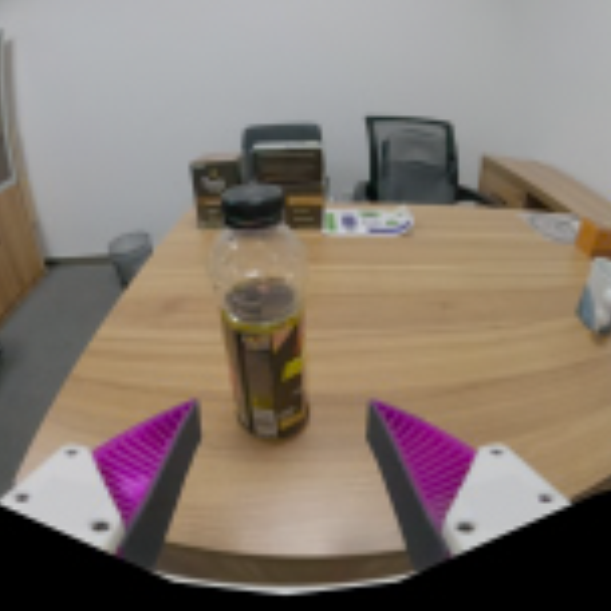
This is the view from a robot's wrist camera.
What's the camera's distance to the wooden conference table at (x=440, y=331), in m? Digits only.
0.442
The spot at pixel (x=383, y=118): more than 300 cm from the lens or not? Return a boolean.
False
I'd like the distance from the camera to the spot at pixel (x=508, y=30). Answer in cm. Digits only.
127.6
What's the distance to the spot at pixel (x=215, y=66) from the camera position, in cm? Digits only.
147.6
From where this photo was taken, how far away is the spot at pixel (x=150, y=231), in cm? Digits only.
200.7
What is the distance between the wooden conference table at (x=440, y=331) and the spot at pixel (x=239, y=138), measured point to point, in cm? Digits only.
166.5
